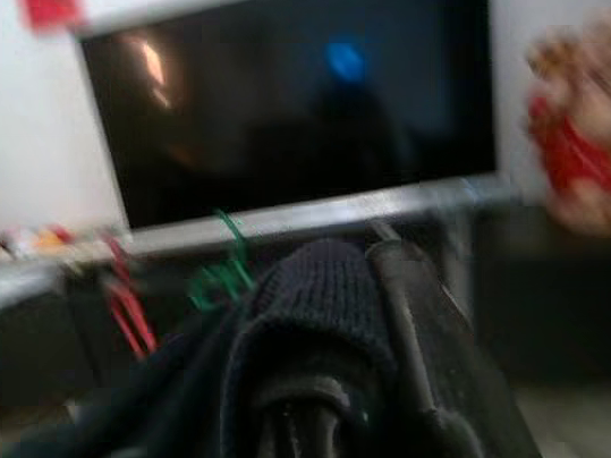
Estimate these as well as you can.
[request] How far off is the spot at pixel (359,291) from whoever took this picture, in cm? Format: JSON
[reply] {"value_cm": 6.9}
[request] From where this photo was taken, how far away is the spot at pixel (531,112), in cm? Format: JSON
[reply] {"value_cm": 110.1}
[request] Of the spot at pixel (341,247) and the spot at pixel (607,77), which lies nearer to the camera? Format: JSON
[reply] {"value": "spot at pixel (341,247)"}
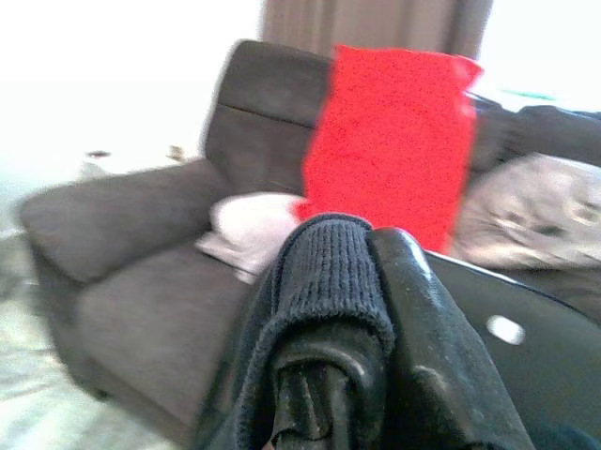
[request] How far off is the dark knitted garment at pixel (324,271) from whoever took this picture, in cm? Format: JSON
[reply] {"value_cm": 6.5}
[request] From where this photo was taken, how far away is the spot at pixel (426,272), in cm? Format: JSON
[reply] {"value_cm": 7.2}
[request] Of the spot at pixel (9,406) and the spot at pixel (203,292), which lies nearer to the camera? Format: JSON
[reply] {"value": "spot at pixel (203,292)"}
